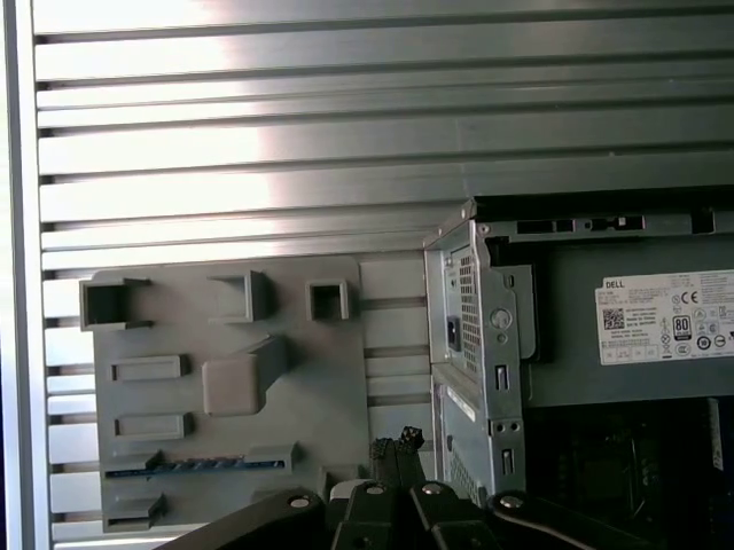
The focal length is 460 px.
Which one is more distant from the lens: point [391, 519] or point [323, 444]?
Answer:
point [323, 444]
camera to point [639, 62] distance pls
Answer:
around 0.386 metres
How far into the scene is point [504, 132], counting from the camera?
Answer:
around 0.383 metres
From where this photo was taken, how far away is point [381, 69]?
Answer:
around 0.383 metres
